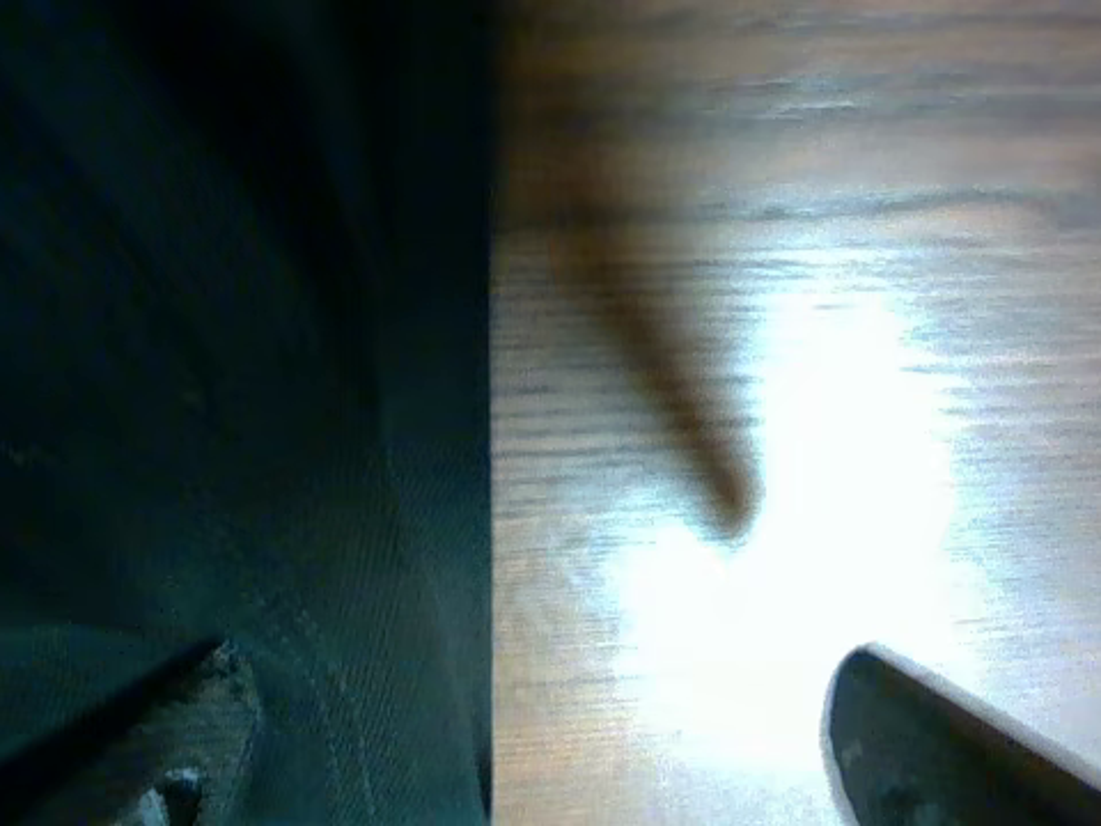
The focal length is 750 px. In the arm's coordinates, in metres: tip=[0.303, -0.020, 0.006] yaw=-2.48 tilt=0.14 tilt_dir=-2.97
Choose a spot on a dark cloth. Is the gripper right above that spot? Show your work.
Dark cloth: at (150, 196)
Spot straight below the gripper: (524, 590)
Gap right in the picture ≈ -0.038 m
Gap up in the picture ≈ 0.059 m
Picture right, in the arm's axes = (cos(yaw), sin(yaw)) = (cos(-2.48), sin(-2.48)) = (-0.789, -0.614)
Picture up, in the arm's axes = (-sin(yaw), cos(yaw)) = (0.614, -0.789)
Move = gap right × picture right + gap up × picture up = -0.038 × (-0.789, -0.614) + 0.059 × (0.614, -0.789) = (0.066, -0.023) m
New position = tip + move = (0.303, -0.020) + (0.066, -0.023) = (0.369, -0.043) m
Distance to move = √(0.066² + (-0.023)²) = 0.070 m
Lined up (within 0.02 m)? 0.070 ≥ 0.02, so no
